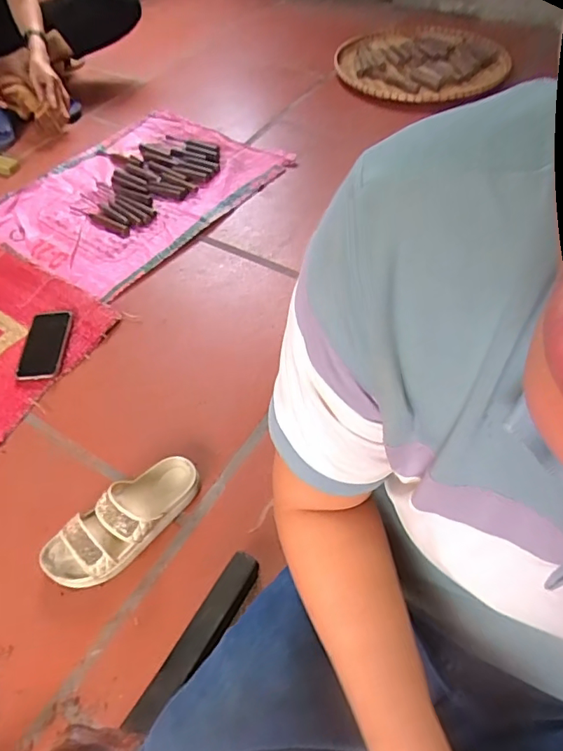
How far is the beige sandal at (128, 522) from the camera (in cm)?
69.0
